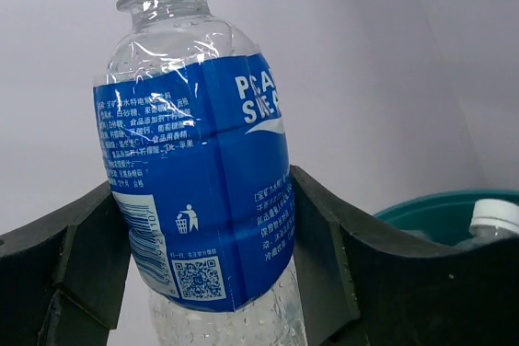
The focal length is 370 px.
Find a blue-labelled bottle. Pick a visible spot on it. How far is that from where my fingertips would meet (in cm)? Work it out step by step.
Where the fingertips would meet: pixel (213, 175), depth ~ 14.9 cm
Blue-labelled bottle: pixel (189, 115), depth ~ 9.2 cm
Ahead = object depth - fingertip depth = 9.2 - 14.9 = -5.7 cm
Right of the fingertips ~ -0.4 cm
Down from the fingertips ~ -2.2 cm
Distance = sqrt(ahead**2 + right**2 + down**2) = sqrt((-5.7)**2 + (-0.4)**2 + (-2.2)**2) = 6.1 cm
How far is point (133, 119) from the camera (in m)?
0.09
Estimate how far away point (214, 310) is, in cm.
10.2
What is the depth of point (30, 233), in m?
0.08
